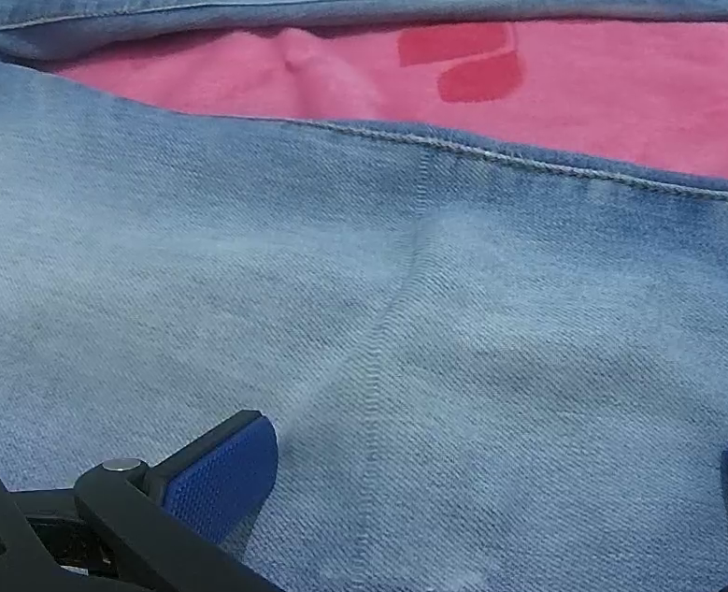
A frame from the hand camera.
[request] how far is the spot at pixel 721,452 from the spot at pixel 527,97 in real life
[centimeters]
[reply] 15.2 centimeters
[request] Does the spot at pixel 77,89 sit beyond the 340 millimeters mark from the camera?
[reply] no
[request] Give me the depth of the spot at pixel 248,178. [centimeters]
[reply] 20.4 centimeters
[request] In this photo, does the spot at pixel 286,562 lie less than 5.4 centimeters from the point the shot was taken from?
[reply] no
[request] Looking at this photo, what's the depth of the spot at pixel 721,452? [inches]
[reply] 5.2 inches
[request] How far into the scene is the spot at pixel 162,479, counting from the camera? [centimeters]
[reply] 10.5 centimeters
